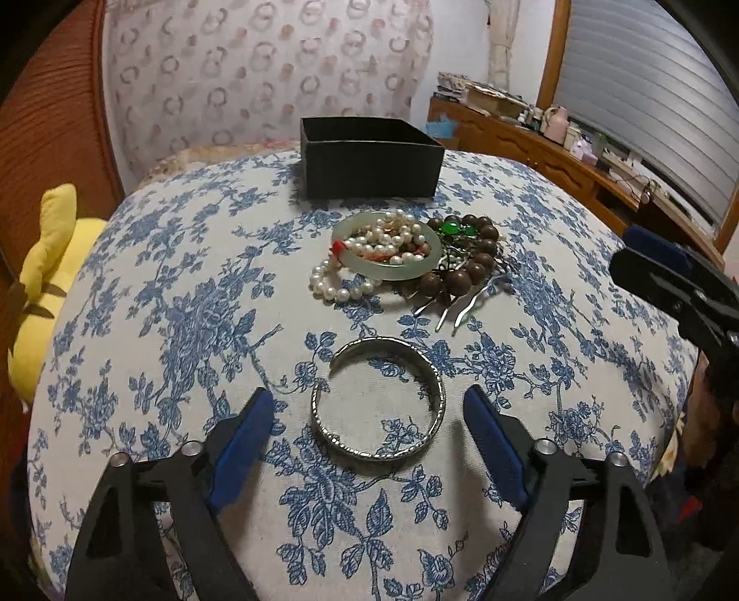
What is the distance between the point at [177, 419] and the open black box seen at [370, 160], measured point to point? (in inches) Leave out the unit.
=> 9.3
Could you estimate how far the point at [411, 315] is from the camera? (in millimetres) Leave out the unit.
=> 163
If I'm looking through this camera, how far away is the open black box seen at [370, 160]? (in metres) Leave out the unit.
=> 0.221
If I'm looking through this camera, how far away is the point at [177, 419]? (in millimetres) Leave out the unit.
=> 107
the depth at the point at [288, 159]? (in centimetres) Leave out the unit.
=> 31.7
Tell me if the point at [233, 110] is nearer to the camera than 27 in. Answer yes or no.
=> no
